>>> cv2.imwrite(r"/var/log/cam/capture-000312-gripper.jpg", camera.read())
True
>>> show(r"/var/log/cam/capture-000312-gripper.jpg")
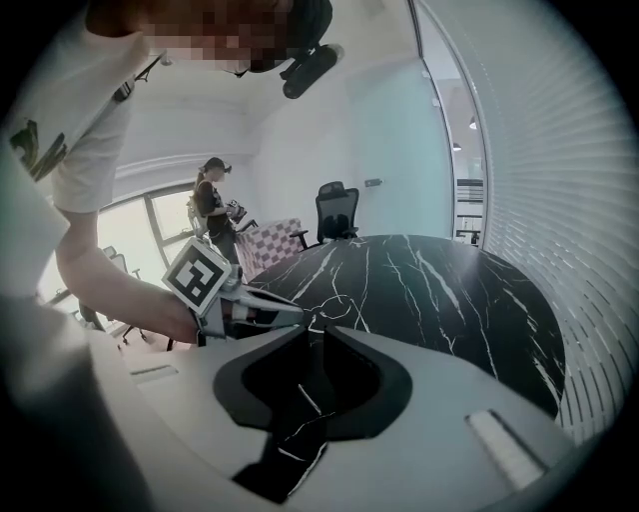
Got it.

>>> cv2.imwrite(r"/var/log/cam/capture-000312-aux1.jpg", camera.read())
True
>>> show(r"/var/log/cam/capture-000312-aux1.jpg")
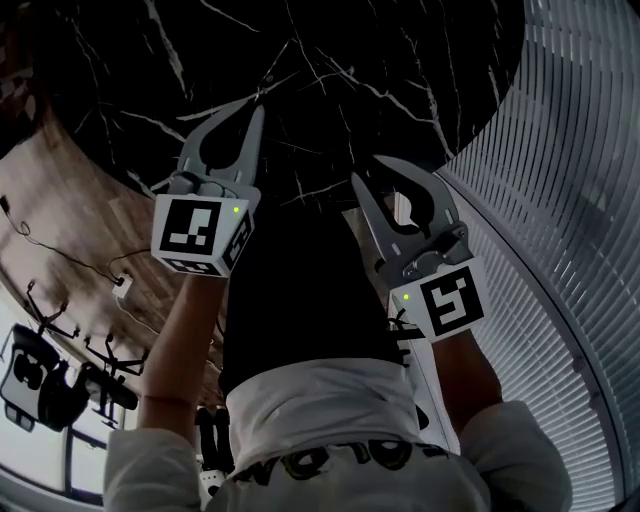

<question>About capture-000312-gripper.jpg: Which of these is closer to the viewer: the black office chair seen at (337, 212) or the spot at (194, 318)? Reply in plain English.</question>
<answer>The nearer one is the spot at (194, 318).</answer>
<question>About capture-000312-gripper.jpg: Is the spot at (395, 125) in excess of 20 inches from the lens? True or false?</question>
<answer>true</answer>
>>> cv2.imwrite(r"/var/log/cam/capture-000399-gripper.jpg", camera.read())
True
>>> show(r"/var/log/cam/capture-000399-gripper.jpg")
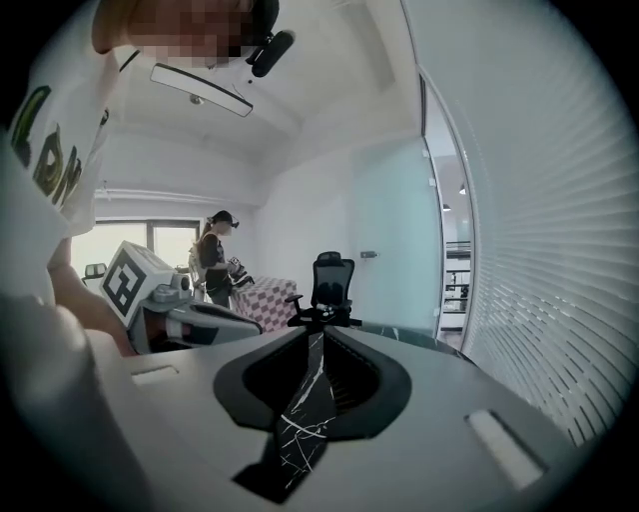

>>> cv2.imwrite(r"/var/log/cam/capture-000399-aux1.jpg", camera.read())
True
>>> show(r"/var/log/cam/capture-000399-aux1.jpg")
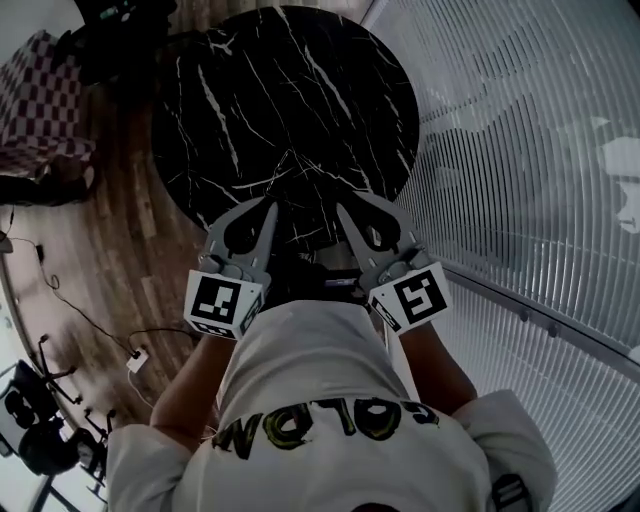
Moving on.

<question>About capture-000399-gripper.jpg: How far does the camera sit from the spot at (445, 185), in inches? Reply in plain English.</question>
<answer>The camera is 69.3 inches from the spot at (445, 185).</answer>
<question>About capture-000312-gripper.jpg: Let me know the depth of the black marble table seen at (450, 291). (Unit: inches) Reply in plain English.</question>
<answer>It's roughly 9.8 inches from the lens.</answer>
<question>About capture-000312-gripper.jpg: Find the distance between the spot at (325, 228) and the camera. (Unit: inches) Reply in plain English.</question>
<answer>The spot at (325, 228) sits about 66.4 inches away.</answer>
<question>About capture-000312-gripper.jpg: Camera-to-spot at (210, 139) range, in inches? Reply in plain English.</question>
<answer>The depth is 72.5 inches.</answer>
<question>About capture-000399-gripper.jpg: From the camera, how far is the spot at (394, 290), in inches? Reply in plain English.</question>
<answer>About 63.9 inches.</answer>
